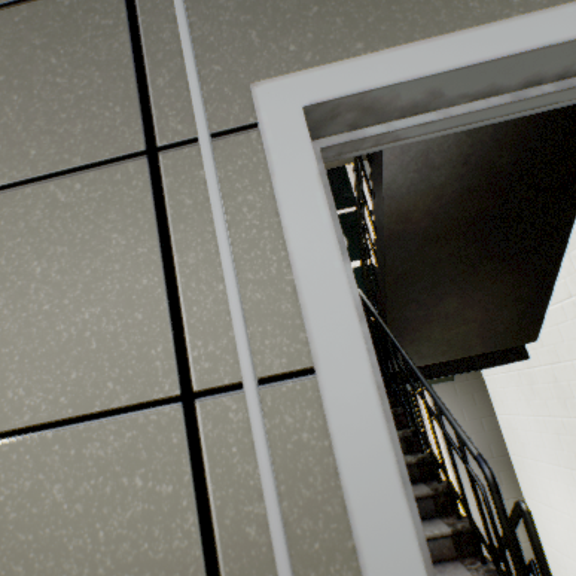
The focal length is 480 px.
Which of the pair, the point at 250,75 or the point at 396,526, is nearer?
the point at 396,526

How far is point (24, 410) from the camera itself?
2.77 feet

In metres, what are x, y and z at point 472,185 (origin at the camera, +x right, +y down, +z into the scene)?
(1.31, -0.75, 3.49)

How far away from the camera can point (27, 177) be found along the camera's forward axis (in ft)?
3.14

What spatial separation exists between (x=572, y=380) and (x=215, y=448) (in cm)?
464

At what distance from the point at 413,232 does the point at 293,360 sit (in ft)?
10.1

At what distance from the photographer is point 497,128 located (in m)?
3.19

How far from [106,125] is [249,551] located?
853 millimetres

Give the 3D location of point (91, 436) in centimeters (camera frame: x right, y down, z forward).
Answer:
(-35, 26, 83)

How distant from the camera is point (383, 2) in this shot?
101 cm

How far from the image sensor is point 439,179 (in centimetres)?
341

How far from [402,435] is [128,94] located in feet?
12.2

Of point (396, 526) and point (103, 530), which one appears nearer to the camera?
point (396, 526)

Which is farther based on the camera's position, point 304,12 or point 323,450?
point 304,12

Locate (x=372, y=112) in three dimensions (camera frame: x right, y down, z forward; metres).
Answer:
(0.17, -0.37, 0.98)

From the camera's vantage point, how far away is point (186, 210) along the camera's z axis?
92 cm

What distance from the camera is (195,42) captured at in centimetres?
101

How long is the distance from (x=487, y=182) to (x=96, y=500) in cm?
340

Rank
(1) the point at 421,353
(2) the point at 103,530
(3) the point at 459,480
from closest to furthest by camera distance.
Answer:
(2) the point at 103,530, (3) the point at 459,480, (1) the point at 421,353

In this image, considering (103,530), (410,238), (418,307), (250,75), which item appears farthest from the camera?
(418,307)

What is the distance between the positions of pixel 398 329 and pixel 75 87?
394 centimetres

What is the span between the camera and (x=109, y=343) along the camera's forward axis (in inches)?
34.0

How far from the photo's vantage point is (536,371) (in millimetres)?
5218
